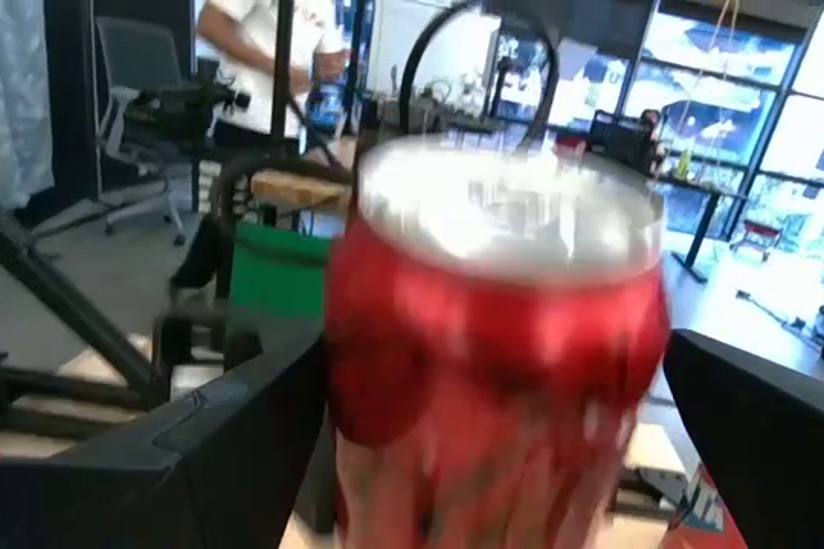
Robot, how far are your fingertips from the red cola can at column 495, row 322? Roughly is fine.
3 centimeters

